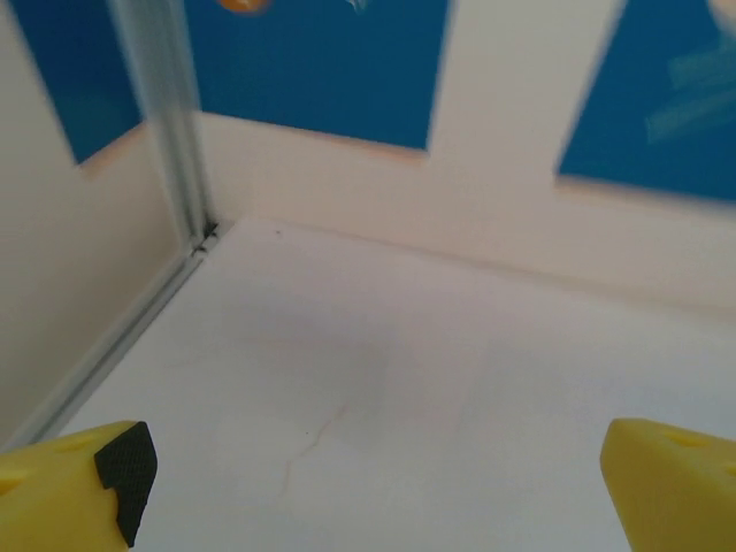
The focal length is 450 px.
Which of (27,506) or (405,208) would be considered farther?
(405,208)

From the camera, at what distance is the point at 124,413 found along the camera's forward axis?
1.191ft

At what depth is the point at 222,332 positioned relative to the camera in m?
0.429

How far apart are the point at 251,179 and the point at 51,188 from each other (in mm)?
209

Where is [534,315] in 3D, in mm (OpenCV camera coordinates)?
(173, 42, 473)

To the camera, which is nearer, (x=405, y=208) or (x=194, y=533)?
(x=194, y=533)

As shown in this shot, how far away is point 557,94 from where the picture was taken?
1.269 ft

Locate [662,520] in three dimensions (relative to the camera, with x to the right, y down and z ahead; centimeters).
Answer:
(5.0, 4.2, 7.6)

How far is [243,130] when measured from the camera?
48.9 centimetres

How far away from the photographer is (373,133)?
0.454 m

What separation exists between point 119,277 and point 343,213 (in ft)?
0.815

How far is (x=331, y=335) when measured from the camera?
0.437 m

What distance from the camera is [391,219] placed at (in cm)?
51.5

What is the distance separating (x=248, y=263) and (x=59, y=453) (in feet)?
1.424

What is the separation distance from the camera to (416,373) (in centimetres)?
41.1

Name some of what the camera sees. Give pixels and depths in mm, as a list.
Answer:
- aluminium post (167, 127): 476 mm

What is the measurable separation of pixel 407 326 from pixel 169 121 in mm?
329

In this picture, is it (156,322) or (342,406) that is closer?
(342,406)
